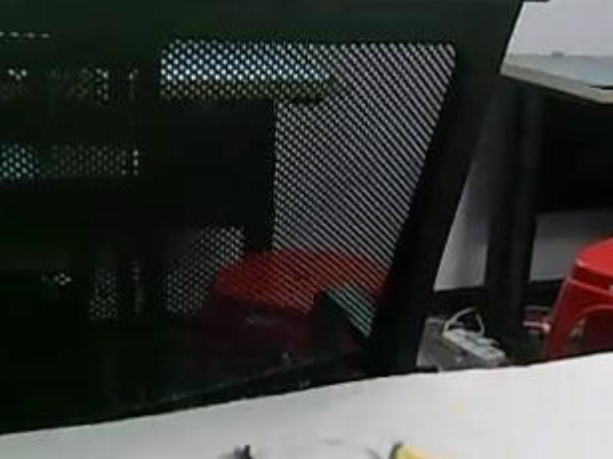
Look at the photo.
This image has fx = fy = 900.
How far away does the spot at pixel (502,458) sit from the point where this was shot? 37.0 centimeters
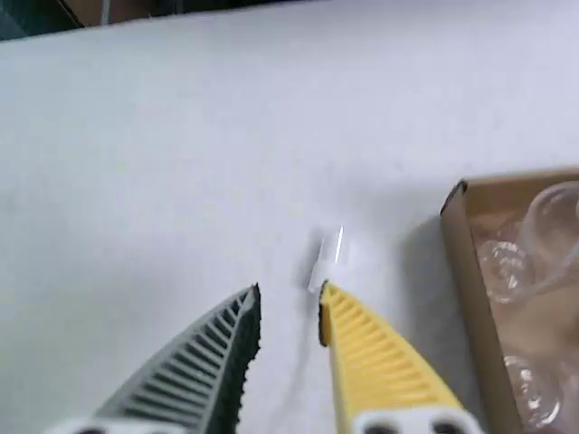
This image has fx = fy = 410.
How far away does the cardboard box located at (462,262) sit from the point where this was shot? 23.6 centimeters
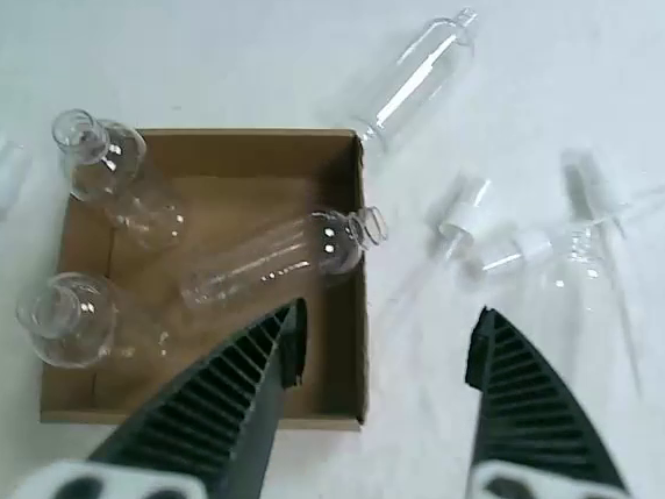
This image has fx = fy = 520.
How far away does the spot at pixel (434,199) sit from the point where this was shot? 33.8 centimeters
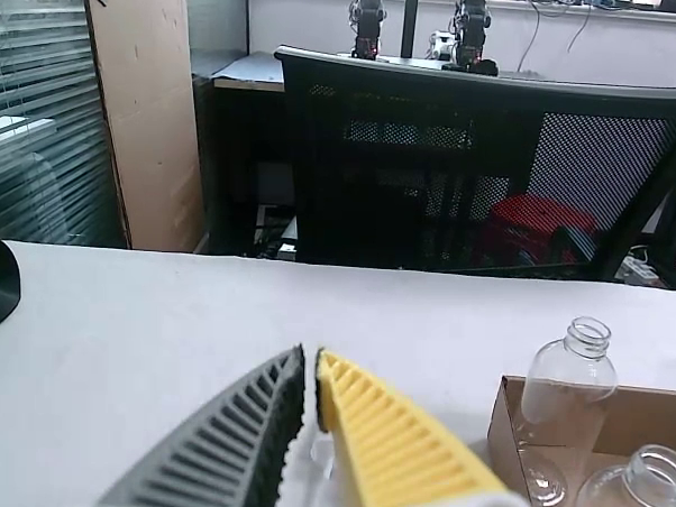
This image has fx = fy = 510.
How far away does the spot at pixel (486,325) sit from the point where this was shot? 48.8 centimeters
